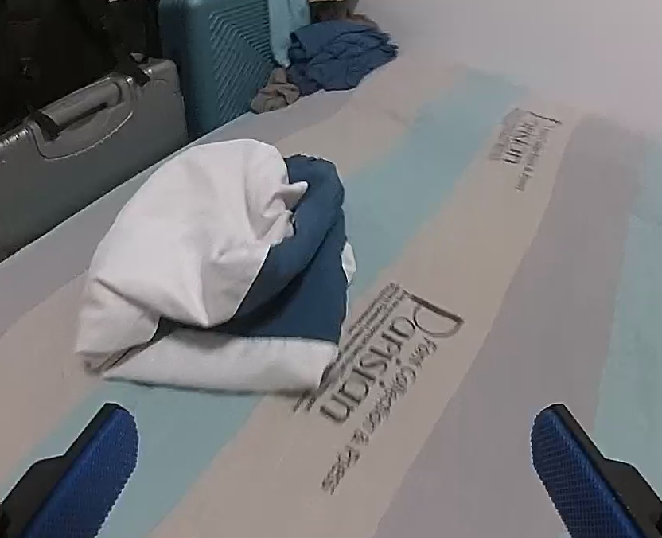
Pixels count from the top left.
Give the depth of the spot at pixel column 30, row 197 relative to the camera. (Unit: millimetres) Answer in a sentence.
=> Seen from the camera, the spot at pixel column 30, row 197 lies at a depth of 644 mm.
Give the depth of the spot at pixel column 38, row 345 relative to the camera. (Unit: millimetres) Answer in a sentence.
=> Seen from the camera, the spot at pixel column 38, row 345 lies at a depth of 442 mm.
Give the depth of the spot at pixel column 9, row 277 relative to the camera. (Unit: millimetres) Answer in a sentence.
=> Seen from the camera, the spot at pixel column 9, row 277 lies at a depth of 551 mm.
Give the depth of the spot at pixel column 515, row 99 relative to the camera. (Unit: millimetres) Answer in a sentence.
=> Seen from the camera, the spot at pixel column 515, row 99 lies at a depth of 900 mm.
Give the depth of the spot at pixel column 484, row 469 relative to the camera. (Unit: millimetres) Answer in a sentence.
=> Seen from the camera, the spot at pixel column 484, row 469 lies at a depth of 375 mm.
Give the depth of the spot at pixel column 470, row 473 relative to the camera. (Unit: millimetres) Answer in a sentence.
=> Seen from the camera, the spot at pixel column 470, row 473 lies at a depth of 374 mm.
